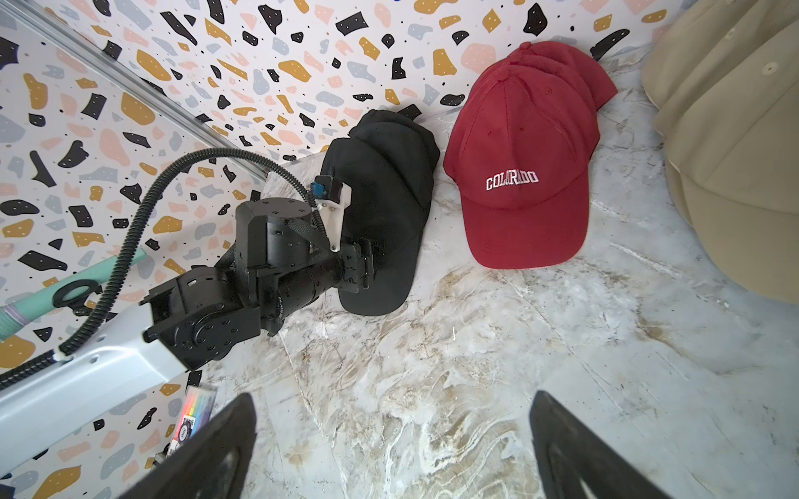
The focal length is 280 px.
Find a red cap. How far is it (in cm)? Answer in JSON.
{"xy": [525, 132], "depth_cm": 35.3}
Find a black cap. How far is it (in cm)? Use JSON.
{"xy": [384, 161], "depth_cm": 43.7}
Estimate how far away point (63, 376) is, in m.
0.21
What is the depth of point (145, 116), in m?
0.66
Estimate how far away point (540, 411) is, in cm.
8.9
